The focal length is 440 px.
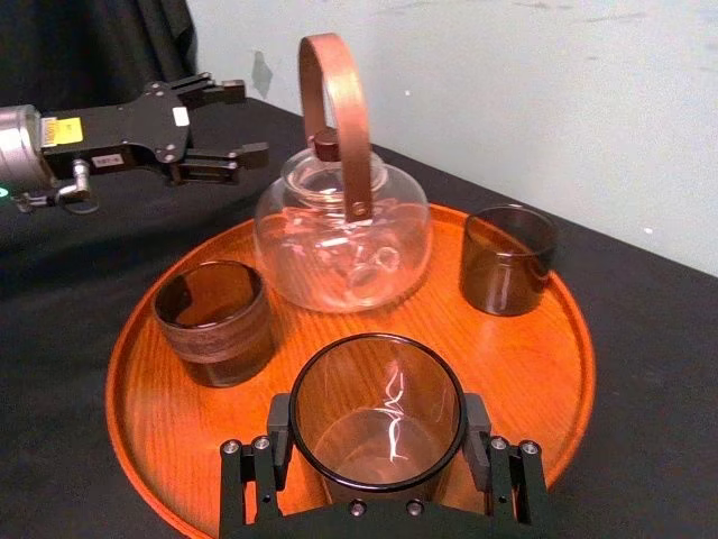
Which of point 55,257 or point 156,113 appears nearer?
point 156,113

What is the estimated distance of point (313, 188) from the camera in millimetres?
320

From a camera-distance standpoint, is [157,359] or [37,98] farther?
[37,98]

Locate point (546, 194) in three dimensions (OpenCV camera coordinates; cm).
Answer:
(19.0, -8.3, 45.1)

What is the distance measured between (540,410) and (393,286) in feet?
0.42

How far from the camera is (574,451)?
0.25 m

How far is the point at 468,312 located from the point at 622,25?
0.821ft

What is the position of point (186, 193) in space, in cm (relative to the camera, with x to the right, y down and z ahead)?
(-21.2, -10.0, 53.5)

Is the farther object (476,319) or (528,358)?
(476,319)

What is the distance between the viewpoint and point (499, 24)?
408mm

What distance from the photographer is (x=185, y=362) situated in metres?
0.28

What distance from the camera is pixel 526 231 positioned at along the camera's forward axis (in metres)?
0.34

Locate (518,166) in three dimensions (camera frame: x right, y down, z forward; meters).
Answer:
(0.165, -0.115, 0.461)

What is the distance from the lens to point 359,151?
26.2 centimetres

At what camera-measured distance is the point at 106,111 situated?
1.052 feet

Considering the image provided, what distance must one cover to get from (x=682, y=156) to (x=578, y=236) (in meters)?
0.10

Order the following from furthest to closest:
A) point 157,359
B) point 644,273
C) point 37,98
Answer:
point 37,98 → point 644,273 → point 157,359

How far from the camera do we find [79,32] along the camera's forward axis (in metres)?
0.83

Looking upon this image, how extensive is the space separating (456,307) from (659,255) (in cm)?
20.3

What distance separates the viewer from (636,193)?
1.255 feet

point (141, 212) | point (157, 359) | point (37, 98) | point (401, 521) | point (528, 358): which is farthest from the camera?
point (37, 98)

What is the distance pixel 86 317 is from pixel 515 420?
0.34 metres

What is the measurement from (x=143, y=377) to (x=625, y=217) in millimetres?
422
